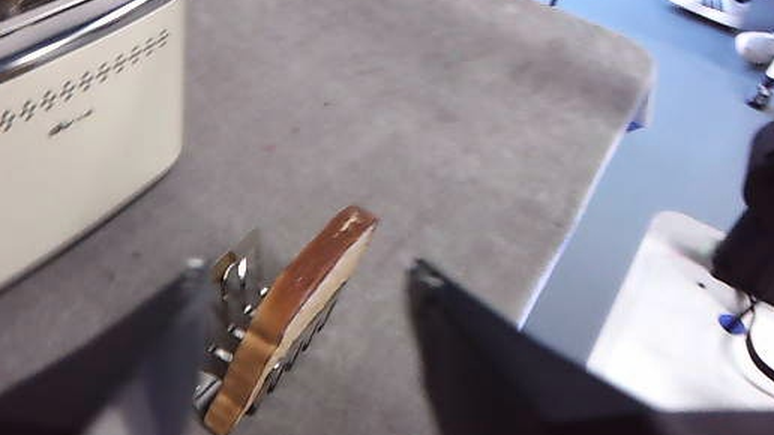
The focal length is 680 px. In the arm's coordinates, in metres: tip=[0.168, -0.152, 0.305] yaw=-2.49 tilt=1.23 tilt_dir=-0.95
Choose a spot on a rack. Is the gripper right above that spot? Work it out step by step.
Rack: at (227, 296)
Where the gripper would land: below the picture
Offset right in the picture ≈ -0.033 m
Offset up in the picture ≈ 0.215 m
Picture right, in the arm's axes = (cos(yaw), sin(yaw)) = (cos(-2.49), sin(-2.49)) = (-0.795, -0.606)
Picture up, in the arm's axes = (-sin(yaw), cos(yaw)) = (0.606, -0.795)
Move = offset right · picture right + offset up · picture up = -0.033 · (-0.795, -0.606) + 0.215 · (0.606, -0.795) = (0.157, -0.151) m
Target = tip + move = (0.168, -0.152) + (0.157, -0.151) = (0.325, -0.303) m
Length of the move = √(0.157² + (-0.151)²) = 0.218 m
Lined up (within 0.02 m)? 0.218 ≥ 0.02, so no
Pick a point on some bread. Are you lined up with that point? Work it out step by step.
Bread: at (296, 305)
Where the gripper would land: below the picture
Offset right in the picture ≈ 0.007 m
Offset up in the picture ≈ 0.112 m
Picture right, in the arm's axes = (cos(yaw), sin(yaw)) = (cos(-2.49), sin(-2.49)) = (-0.795, -0.606)
Picture up, in the arm's axes = (-sin(yaw), cos(yaw)) = (0.606, -0.795)
Move = offset right · picture right + offset up · picture up = 0.007 · (-0.795, -0.606) + 0.112 · (0.606, -0.795) = (0.062, -0.093) m
Target = tip + move = (0.168, -0.152) + (0.062, -0.093) = (0.230, -0.245) m
Length of the move = √(0.062² + (-0.093)²) = 0.112 m
Lined up (within 0.02 m)? 0.112 ≥ 0.02, so no
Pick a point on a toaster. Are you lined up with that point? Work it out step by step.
Toaster: at (2, 114)
Where the gripper would land: below the picture
Offset right in the picture ≈ -0.156 m
Offset up in the picture ≈ 0.211 m
Picture right, in the arm's axes = (cos(yaw), sin(yaw)) = (cos(-2.49), sin(-2.49)) = (-0.795, -0.606)
Picture up, in the arm's axes = (-sin(yaw), cos(yaw)) = (0.606, -0.795)
Move = offset right · picture right + offset up · picture up = -0.156 · (-0.795, -0.606) + 0.211 · (0.606, -0.795) = (0.252, -0.073) m
Target = tip + move = (0.168, -0.152) + (0.252, -0.073) = (0.420, -0.225) m
Length of the move = √(0.252² + (-0.073)²) = 0.262 m
Lined up (within 0.02 m)? 0.262 ≥ 0.02, so no
